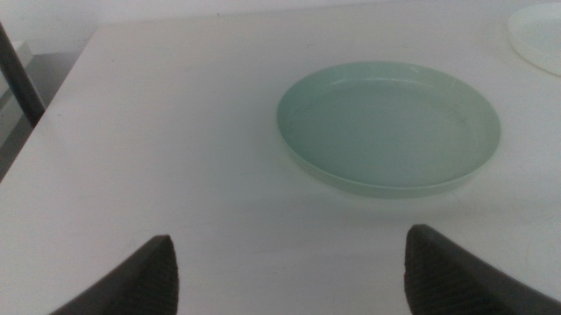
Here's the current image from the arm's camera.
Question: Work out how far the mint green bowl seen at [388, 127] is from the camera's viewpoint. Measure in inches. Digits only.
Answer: 14.2

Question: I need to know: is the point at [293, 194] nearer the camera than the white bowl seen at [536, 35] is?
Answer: yes

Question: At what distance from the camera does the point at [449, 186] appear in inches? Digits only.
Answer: 11.7

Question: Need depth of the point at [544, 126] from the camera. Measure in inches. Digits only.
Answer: 14.0

